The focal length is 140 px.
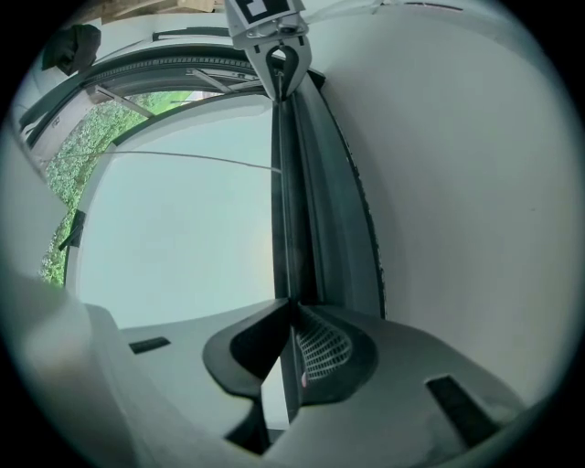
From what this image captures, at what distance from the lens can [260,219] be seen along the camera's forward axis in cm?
23.7

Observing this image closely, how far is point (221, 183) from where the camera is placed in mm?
254

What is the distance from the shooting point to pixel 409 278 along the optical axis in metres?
0.142

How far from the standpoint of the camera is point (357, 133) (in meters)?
0.217

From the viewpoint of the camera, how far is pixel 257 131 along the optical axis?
0.988 ft

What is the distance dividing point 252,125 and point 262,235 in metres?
0.304

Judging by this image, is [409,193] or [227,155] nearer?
[409,193]

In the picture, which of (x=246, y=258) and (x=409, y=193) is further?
(x=246, y=258)

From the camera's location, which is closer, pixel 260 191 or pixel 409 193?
pixel 409 193

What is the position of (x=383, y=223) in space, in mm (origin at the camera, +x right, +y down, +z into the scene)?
(129, -11, 175)

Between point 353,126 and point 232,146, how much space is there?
27.0 cm

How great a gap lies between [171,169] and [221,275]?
294mm

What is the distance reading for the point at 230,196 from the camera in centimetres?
24.6

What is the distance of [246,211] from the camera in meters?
0.240

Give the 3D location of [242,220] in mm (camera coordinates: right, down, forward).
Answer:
(-88, -19, 235)

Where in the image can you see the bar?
[284,201]

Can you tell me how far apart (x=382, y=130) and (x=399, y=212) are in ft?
0.459

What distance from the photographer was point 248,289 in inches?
8.02
